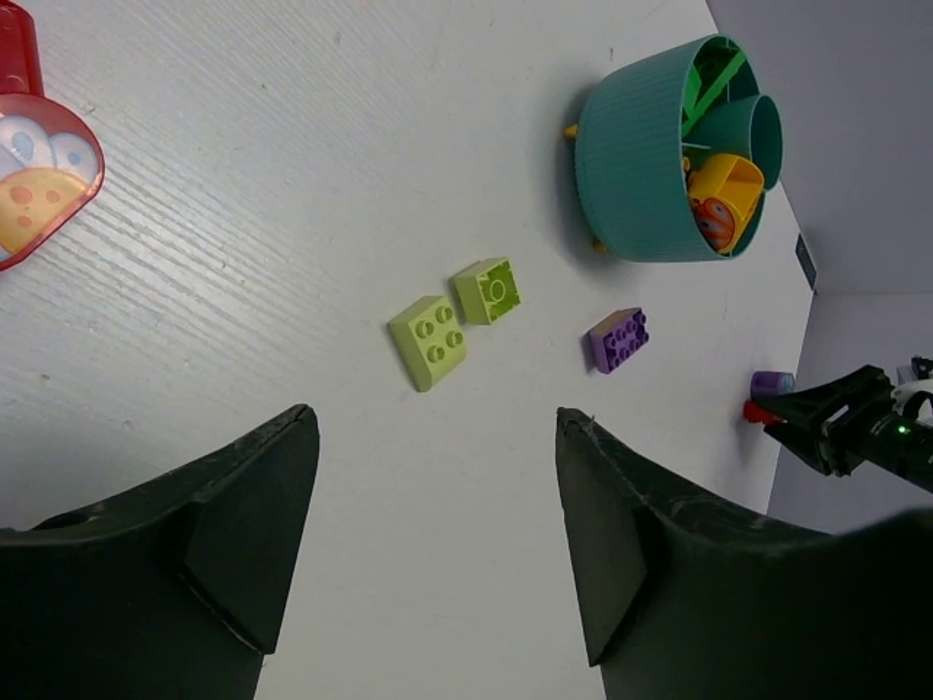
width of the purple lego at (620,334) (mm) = 35
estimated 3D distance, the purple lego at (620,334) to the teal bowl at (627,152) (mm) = 140
